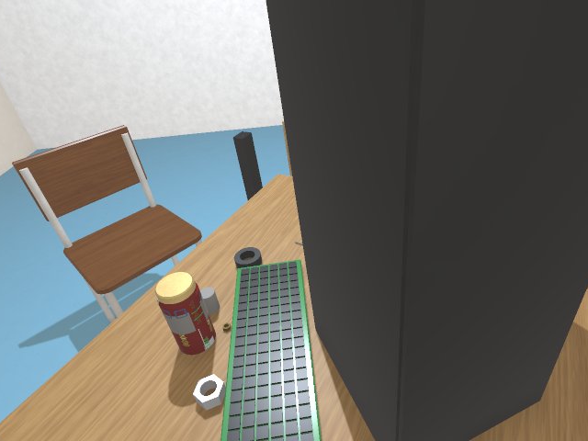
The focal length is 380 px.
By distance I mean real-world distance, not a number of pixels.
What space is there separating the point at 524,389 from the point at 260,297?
431 millimetres

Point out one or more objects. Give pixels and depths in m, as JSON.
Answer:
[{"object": "nut", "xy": [207, 386], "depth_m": 0.578}, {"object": "cylinder", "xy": [210, 299], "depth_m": 0.693}, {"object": "jar", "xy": [186, 312], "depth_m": 0.584}, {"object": "keyboard", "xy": [270, 358], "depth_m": 0.592}]

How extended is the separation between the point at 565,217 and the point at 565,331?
18.9 cm

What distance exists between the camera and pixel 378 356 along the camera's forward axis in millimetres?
372

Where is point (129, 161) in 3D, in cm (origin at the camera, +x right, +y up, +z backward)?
(-71.3, 25.7, -171.9)

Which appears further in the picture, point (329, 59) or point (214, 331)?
point (214, 331)

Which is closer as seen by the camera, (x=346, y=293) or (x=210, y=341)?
(x=346, y=293)

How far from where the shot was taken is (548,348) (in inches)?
16.39

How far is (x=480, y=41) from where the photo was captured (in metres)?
0.190

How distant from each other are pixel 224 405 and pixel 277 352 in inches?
4.16

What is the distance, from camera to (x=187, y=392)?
58.5 centimetres

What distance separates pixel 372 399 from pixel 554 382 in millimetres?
280

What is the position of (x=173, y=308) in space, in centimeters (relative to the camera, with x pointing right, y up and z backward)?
(-17.6, -12.8, -57.4)

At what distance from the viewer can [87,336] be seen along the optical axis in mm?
1862

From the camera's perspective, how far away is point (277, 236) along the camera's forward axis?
88.1 centimetres

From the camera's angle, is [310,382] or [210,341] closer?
[310,382]

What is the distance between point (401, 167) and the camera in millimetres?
227

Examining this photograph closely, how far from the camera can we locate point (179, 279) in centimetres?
59.5
